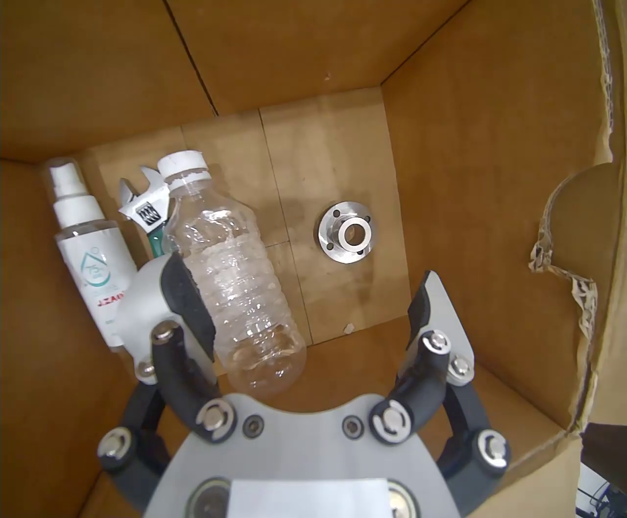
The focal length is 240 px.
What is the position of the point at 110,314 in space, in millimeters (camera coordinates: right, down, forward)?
(-138, 37, 160)

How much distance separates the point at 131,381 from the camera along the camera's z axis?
0.208 meters

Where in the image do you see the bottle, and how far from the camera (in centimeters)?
[234, 283], 15.9 centimeters

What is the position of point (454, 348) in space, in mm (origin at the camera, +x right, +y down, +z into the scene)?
(54, 31, 82)

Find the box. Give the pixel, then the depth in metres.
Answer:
(491, 146), 0.125 metres

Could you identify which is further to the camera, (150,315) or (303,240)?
(303,240)

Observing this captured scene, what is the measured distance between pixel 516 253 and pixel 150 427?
0.616 feet

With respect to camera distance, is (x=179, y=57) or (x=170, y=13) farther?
(x=179, y=57)

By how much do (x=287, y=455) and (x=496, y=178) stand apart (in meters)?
0.163

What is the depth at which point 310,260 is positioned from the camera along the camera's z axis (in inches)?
8.77

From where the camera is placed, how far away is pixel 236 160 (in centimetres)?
19.2

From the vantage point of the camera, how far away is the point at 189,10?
0.264 ft

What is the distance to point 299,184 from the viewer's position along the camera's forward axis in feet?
0.677

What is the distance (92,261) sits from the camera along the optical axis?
15.1cm

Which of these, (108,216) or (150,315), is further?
(108,216)

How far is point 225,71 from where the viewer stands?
4.96 inches

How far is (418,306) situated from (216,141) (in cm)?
18.8

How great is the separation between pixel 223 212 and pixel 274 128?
89mm

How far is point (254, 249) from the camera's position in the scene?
16.8 centimetres
